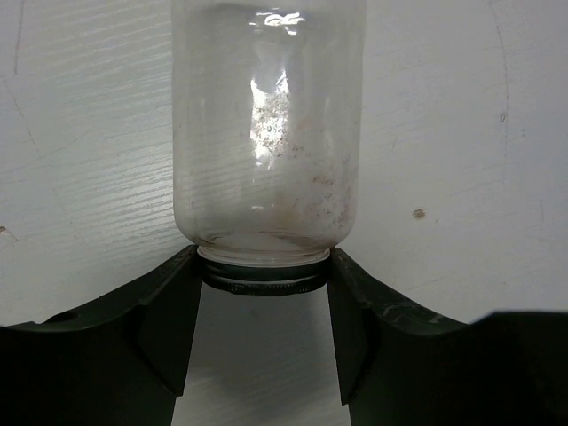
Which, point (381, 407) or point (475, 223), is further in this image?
point (475, 223)

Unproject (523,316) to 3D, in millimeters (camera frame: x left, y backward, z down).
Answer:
(-24, -33, 10)

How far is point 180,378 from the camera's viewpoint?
0.12 m

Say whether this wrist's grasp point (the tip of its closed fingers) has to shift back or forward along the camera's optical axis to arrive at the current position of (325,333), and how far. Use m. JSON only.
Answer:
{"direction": "forward", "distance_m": 0.031}

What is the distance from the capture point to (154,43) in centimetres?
16.5

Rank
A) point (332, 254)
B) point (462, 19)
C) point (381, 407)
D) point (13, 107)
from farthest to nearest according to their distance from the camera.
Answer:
point (462, 19) → point (13, 107) → point (332, 254) → point (381, 407)

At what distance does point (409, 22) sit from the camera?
18.1cm

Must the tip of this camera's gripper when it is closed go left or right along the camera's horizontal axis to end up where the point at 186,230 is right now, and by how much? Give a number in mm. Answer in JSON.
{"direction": "left", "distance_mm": 33}

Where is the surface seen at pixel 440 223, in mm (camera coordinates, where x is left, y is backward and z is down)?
(-88, -187, 4)

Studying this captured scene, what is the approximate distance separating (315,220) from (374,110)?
73 millimetres

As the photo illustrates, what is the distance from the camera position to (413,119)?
7.21 inches

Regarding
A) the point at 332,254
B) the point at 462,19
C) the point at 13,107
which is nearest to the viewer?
the point at 332,254

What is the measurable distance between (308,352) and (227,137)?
0.12 metres

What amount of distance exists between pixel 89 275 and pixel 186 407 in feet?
0.27

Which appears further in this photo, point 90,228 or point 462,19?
point 462,19

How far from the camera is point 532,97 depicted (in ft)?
0.63

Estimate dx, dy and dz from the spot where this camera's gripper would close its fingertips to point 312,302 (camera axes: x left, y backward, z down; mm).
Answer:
(-24, -29, 27)

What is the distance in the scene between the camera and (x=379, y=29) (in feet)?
0.59

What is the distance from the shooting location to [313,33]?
15.4 cm

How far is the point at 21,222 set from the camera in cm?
16.0

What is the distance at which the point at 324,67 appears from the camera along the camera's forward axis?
15.8cm

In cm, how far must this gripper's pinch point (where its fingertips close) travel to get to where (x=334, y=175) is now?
4.9

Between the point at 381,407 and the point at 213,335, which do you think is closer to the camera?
the point at 381,407

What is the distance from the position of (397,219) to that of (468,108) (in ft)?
0.24

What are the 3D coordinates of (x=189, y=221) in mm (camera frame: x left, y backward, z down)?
(37, -145, 2)

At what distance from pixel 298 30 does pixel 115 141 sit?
9.8cm

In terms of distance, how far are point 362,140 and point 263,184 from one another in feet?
0.22
